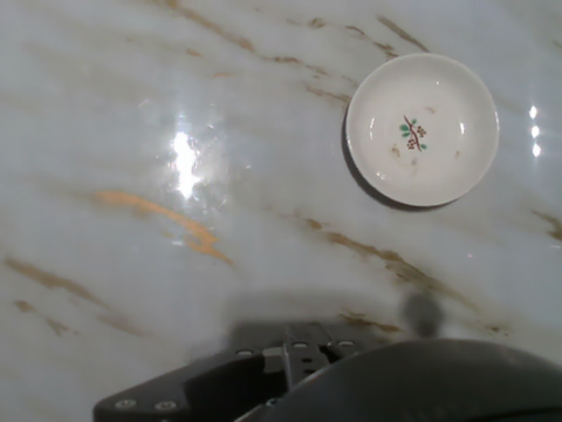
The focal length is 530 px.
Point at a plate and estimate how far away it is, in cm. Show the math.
Pixel: (423, 130)
Endpoints: (347, 130), (498, 130)
Size in the image = 498 - 347 = 151 px
True size ≈ 10.2 cm
Depth = focal length · true size / size in the image = 530 · 10.2 / 151 = 35.8 cm
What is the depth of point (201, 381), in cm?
11.7
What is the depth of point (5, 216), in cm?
36.8
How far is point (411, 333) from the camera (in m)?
0.366
